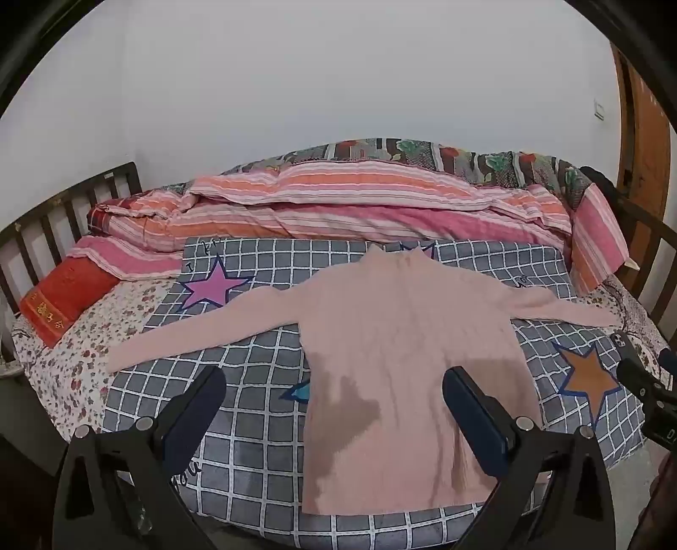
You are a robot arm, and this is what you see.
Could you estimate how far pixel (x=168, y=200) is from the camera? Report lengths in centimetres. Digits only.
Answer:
66.1
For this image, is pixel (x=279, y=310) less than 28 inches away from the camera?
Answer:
yes
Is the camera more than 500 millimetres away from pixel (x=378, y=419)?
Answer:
no
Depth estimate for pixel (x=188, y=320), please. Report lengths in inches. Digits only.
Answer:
17.0
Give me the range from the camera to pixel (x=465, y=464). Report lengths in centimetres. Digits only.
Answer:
22.8
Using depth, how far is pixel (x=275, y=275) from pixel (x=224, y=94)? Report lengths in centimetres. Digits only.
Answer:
71.5
